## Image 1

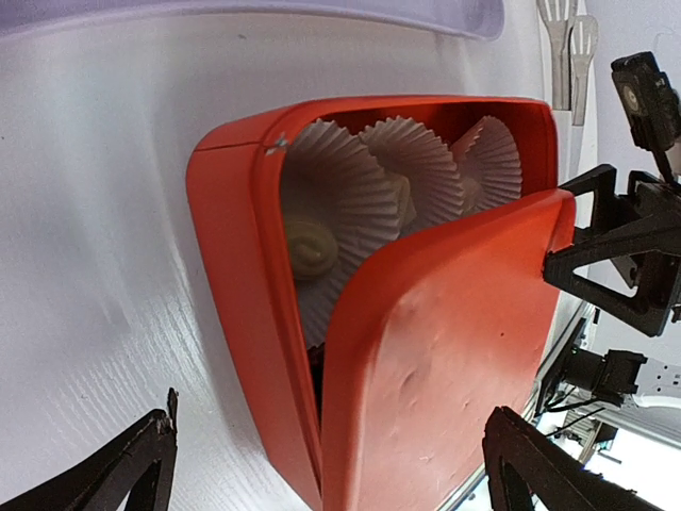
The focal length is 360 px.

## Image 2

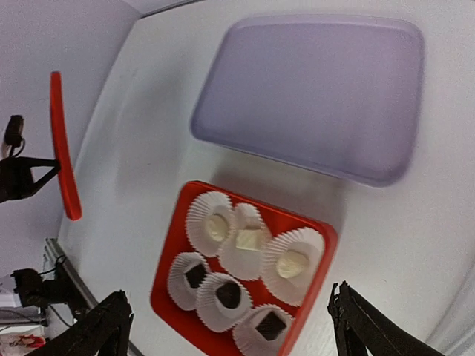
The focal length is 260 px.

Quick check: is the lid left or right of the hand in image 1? right
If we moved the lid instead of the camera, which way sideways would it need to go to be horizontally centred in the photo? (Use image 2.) left
